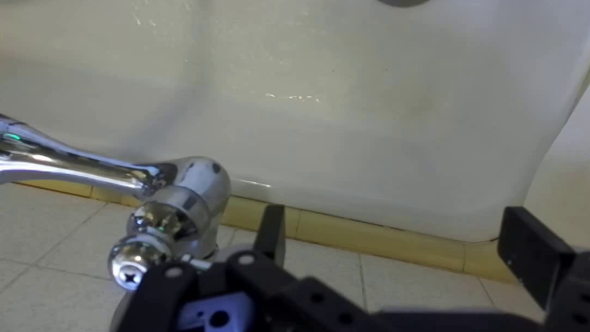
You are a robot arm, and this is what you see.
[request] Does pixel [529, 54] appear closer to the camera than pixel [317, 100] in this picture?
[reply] yes
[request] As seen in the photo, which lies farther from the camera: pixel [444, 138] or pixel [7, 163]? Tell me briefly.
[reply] Farther: pixel [444, 138]
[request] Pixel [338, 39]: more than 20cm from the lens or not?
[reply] yes
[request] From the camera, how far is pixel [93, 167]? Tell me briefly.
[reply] Close to 19.5cm.
